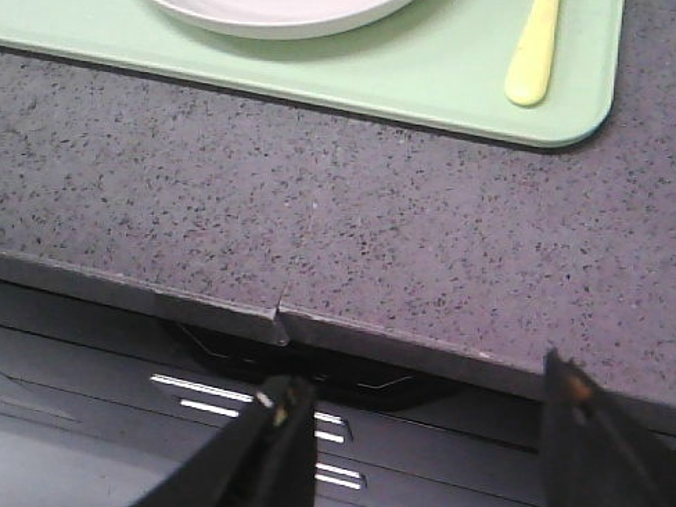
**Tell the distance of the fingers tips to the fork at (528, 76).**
~285 millimetres

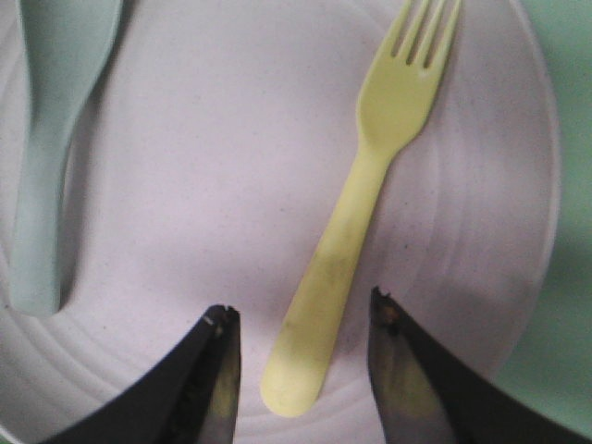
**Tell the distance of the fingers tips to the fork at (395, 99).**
~90 millimetres

